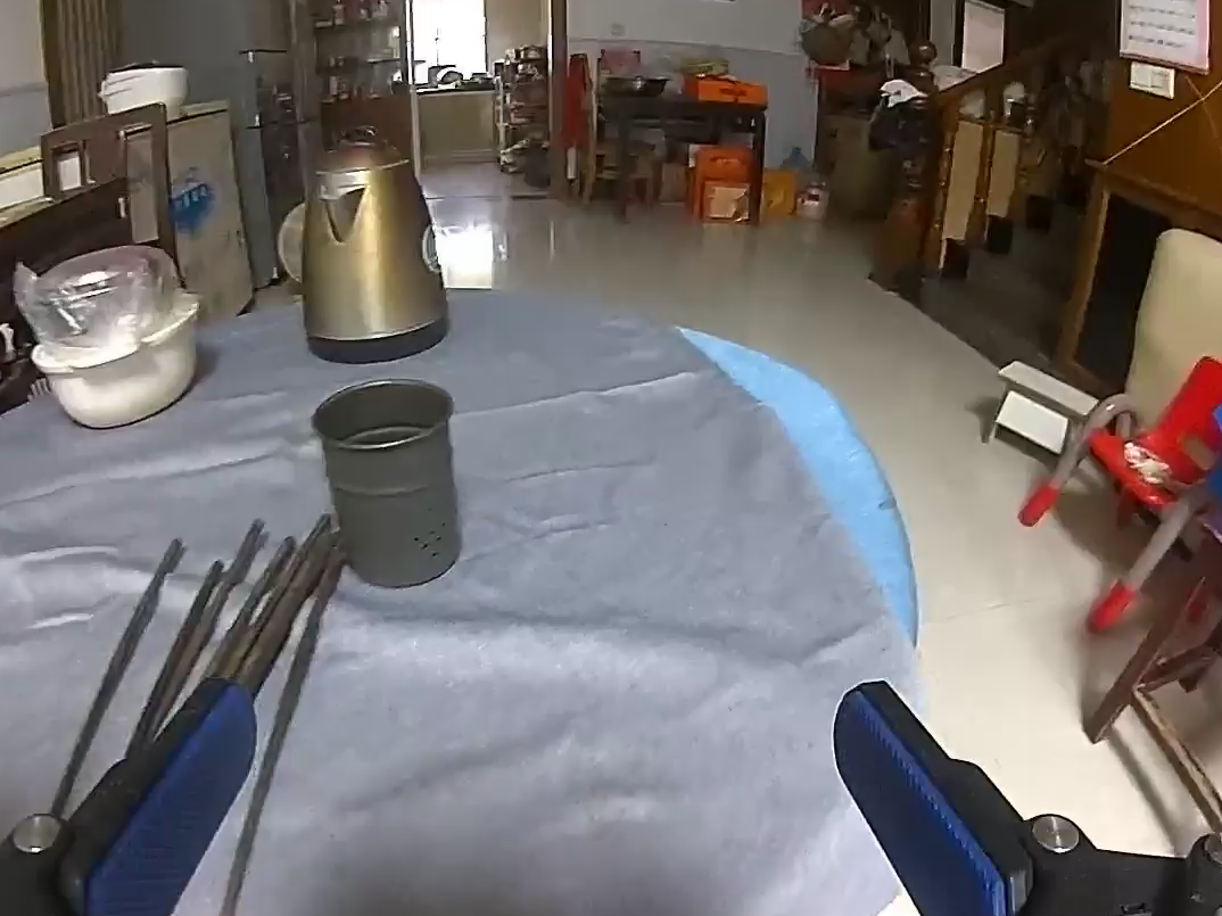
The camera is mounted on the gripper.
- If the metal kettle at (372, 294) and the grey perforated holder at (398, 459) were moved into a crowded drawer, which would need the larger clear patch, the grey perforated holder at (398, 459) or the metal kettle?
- The metal kettle.
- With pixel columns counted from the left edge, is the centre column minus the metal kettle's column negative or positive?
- Positive.
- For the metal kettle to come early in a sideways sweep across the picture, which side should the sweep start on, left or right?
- Left.
